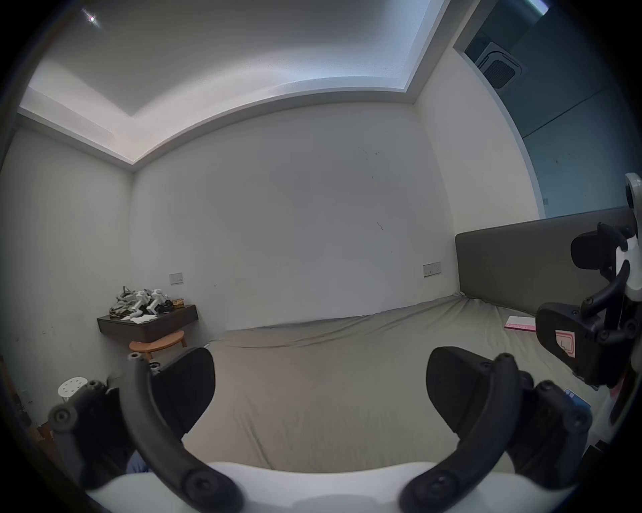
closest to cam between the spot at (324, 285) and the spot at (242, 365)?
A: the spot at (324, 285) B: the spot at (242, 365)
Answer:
B
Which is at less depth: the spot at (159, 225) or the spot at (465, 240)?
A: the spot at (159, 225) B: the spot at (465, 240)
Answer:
B
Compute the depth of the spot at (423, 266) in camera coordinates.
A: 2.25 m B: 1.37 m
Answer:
B
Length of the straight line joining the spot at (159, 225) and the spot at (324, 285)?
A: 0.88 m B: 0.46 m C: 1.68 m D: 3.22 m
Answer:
C
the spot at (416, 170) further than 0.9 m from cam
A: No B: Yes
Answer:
B
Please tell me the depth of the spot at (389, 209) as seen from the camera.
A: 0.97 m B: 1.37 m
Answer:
B
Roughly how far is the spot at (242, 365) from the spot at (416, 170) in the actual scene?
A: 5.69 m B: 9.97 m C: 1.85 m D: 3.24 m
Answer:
C
